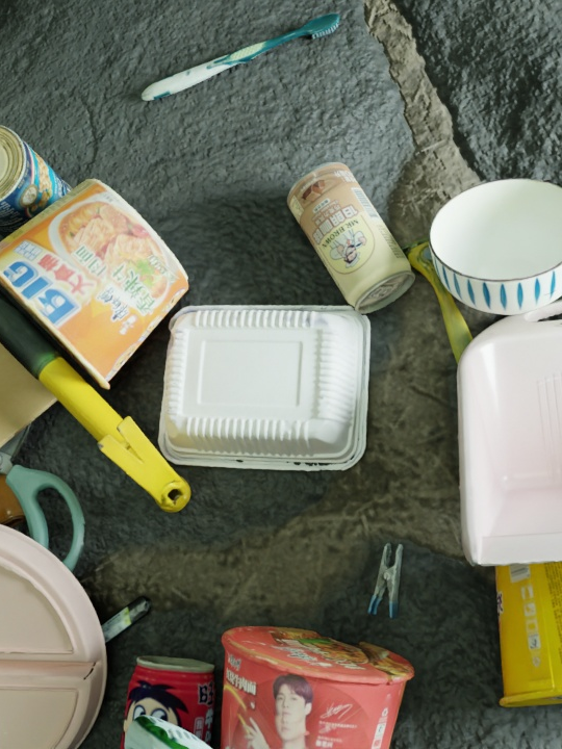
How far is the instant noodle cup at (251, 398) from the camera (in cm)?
76.5
